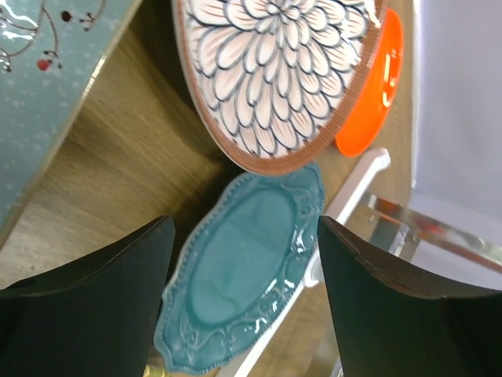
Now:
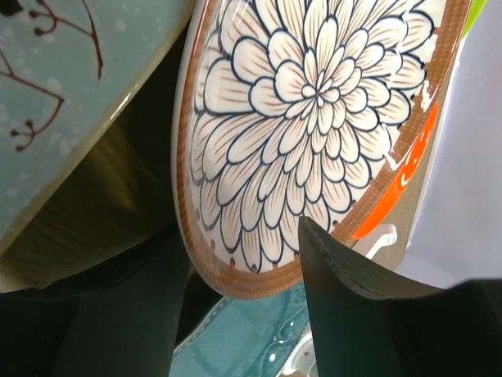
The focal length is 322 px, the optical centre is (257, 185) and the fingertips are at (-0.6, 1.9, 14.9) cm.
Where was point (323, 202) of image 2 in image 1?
[306, 110]
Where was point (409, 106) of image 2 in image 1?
[365, 19]
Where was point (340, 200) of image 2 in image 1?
[320, 108]
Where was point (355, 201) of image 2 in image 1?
[333, 107]
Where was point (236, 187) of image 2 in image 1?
[229, 88]
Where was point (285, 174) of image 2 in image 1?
[267, 83]
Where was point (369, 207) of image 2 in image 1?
[346, 111]
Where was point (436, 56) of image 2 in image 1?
out of view
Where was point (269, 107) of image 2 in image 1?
[242, 22]
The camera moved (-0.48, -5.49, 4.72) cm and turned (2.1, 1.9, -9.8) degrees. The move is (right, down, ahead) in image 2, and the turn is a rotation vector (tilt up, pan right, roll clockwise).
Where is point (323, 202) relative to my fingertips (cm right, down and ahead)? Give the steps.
Match in image 1: (306, 110)
Lens distortion: small
Without the rotation = (306, 110) rotated by (-2.1, -1.9, 9.8) degrees = (306, 131)
Disparity in y = 131 - 202 = -71 px
Pixels from centre = 131 - 185 = -54 px
Depth = (focal length * move down - pixels from centre * move ahead) / disparity = (322 * (-5.49) - (-54) * 4.72) / (-71) = (-1767.78 - (-254.88)) / (-71) = -1512.9 / (-71) = 21.3 cm
Right of the camera = (x - centre x) * depth / focal length = (323 - 257) * 21.3 / 322 = 4.4 cm
Down from the camera = (y - centre y) * depth / focal length = (202 - 185) * 21.3 / 322 = 1.1 cm
From the fingertips = (right, down, depth) - fingertips = (4.4, 1.1, 21.3) - (-0.6, 1.9, 14.9) = (5.0, -0.8, 6.4) cm
Would closing now pinch that exact spot? no
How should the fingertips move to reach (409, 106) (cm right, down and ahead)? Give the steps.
Match in image 1: (365, 19)
Lens distortion: small
Without the rotation = (365, 19) rotated by (-2.1, -1.9, 9.8) degrees = (376, 55)
Disparity in y = 55 - 106 = -51 px
Pixels from centre = 55 - 185 = -130 px
Depth = (focal length * move down - pixels from centre * move ahead) / disparity = (322 * (-5.49) - (-130) * 4.72) / (-51) = (-1767.78 - (-613.6)) / (-51) = -1154.18 / (-51) = 22.6 cm
Right of the camera = (x - centre x) * depth / focal length = (409 - 257) * 22.6 / 322 = 10.7 cm
Down from the camera = (y - centre y) * depth / focal length = (106 - 185) * 22.6 / 322 = -5.5 cm
From the fingertips = (right, down, depth) - fingertips = (10.7, -5.5, 22.6) - (-0.6, 1.9, 14.9) = (11.3, -7.4, 7.7) cm
Would closing now pinch that exact spot? no
